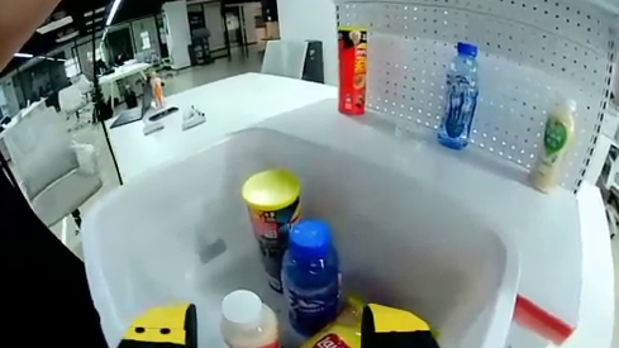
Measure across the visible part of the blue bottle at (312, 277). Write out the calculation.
True size ≈ 6.3 cm
Edge pixels: (282, 282), (340, 273)
Size in the image = √((340 - 282)² + (282 - 273)²) = 59 px
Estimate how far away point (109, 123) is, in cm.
141.9
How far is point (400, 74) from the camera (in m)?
0.558
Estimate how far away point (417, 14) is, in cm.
45.2
